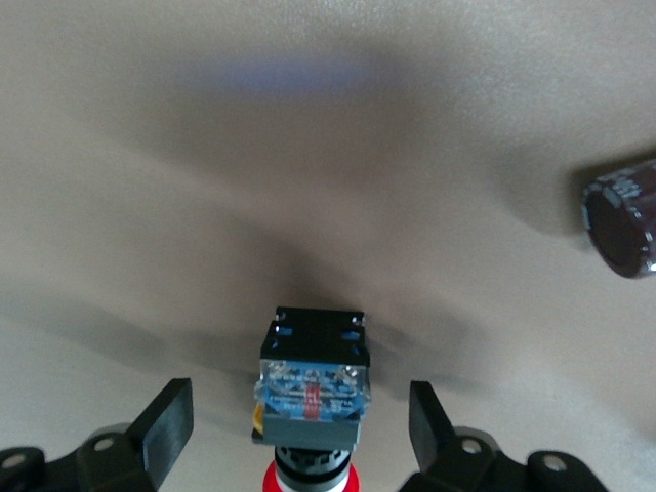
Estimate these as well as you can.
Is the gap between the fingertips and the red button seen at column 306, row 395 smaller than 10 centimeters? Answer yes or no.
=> yes
